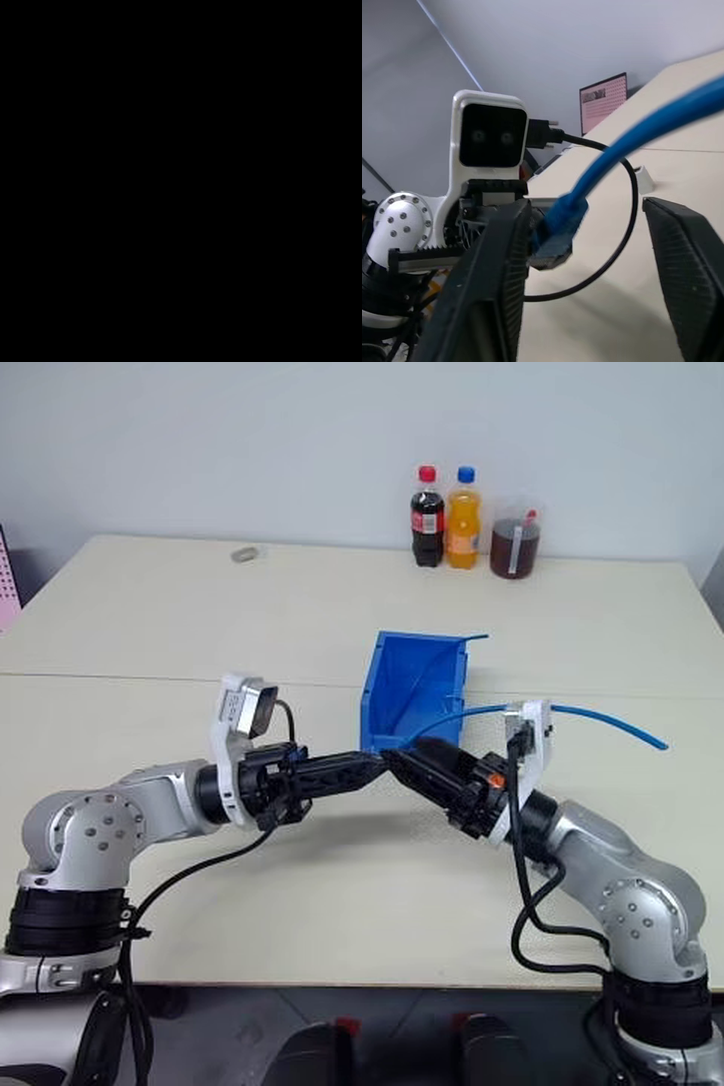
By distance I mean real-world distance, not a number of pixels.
The distance of point 704,232 from point 500,217 is about five centimetres.
The range from the camera to point 431,257 is sixteen centimetres.
Along the camera's viewing axis, point 704,232 is seven centimetres out.
The Euclidean distance from point 431,257 to point 460,181 measures five centimetres.
From the lens, point 460,181 is about nineteen centimetres away.
The additional distance from the camera to point 588,322, beyond point 450,275, is twenty-one centimetres.
The Euclidean distance from point 588,322 to point 673,243 measures twenty-three centimetres.
The distance from the camera to point 500,217 is eight centimetres.
